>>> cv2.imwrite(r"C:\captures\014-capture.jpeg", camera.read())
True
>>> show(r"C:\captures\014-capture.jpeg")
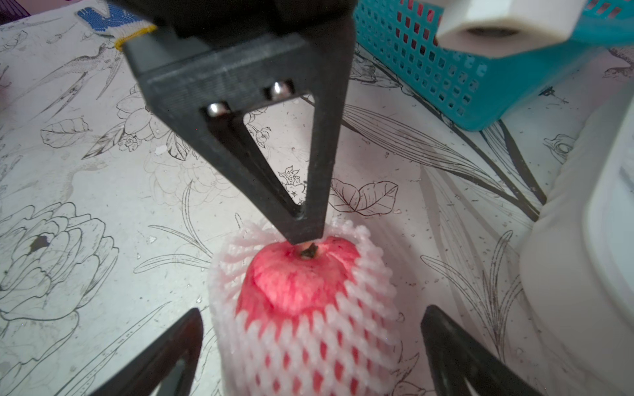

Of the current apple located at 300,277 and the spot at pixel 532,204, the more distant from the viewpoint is the spot at pixel 532,204.
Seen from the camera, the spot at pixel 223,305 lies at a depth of 9.8cm.
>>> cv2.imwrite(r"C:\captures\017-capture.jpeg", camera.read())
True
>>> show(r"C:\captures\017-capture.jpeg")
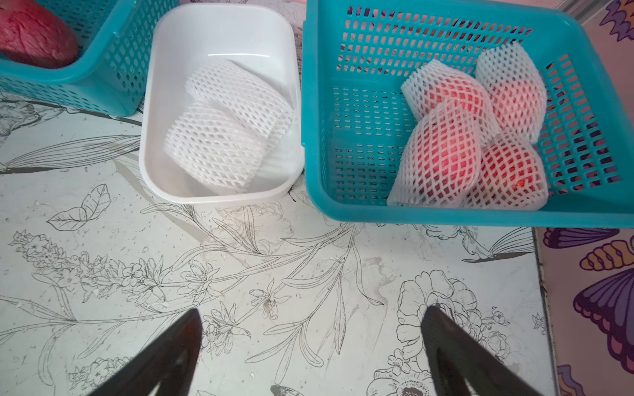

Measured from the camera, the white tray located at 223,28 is 30.7cm away.
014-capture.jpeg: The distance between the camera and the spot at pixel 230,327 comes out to 9.3cm.
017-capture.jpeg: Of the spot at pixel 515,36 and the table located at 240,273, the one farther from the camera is the spot at pixel 515,36.
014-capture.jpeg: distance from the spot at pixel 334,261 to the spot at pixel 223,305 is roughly 5.3cm
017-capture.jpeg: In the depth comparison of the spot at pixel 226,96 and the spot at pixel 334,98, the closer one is the spot at pixel 226,96.
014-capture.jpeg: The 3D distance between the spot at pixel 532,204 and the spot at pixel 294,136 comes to 20.4cm.
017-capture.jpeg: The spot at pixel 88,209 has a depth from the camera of 25.8cm.
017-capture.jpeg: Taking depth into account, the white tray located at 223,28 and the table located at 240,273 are 30.6cm apart.
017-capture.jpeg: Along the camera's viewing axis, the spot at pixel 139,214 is 26.3cm out.
